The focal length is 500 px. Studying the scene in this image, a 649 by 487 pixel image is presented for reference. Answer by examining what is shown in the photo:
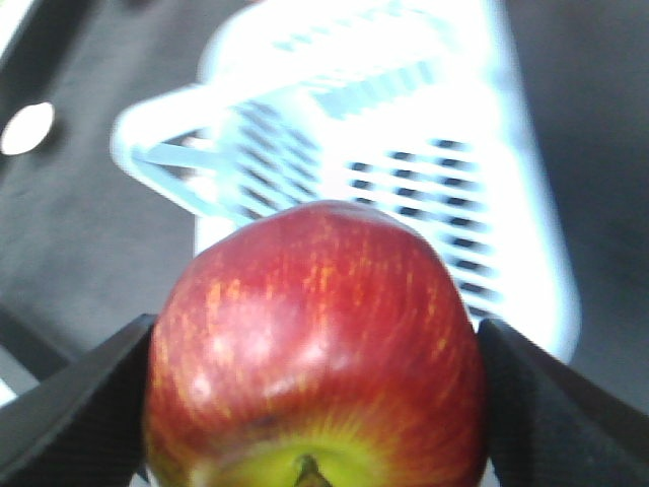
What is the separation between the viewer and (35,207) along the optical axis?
27.21 inches

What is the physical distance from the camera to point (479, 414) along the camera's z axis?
4.04 inches

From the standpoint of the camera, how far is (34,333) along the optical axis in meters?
0.583

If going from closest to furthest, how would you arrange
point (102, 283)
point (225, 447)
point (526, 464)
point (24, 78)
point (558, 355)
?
1. point (225, 447)
2. point (526, 464)
3. point (558, 355)
4. point (102, 283)
5. point (24, 78)

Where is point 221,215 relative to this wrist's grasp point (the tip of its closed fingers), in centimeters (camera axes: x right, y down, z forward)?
(-7.2, -3.8, 21.1)

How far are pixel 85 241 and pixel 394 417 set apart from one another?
0.632 m

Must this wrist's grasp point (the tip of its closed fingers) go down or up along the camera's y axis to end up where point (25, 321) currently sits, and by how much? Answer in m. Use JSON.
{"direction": "down", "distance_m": 0.080}

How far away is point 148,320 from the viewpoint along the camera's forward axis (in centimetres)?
11.0

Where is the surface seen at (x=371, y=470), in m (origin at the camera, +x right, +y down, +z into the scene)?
(0.005, 0.029, 0.061)

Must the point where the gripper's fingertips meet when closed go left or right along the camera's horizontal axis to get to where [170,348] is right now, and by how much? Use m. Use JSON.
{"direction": "left", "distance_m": 0.031}

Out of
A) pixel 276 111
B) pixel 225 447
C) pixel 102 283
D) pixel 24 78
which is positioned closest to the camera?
pixel 225 447

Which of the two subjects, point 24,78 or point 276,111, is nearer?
point 276,111

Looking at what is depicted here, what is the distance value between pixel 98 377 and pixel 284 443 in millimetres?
39

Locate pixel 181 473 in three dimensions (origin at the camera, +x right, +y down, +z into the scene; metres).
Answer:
(-0.027, 0.044, 0.091)

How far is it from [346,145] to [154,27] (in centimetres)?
41.5

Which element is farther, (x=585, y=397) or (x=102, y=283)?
(x=102, y=283)

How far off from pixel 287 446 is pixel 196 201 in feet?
0.880

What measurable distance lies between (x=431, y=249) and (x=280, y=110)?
310 mm

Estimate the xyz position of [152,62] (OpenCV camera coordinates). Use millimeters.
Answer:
(-248, -229, 700)

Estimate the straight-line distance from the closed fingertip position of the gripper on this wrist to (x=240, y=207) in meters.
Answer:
0.235

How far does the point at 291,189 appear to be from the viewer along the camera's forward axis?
15.68 inches

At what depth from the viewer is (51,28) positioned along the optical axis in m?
0.743

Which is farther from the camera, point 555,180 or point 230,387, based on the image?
point 555,180

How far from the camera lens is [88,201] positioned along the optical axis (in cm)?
65.1

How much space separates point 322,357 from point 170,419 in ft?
0.120

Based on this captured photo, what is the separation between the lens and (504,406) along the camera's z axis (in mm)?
102

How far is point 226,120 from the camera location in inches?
13.64
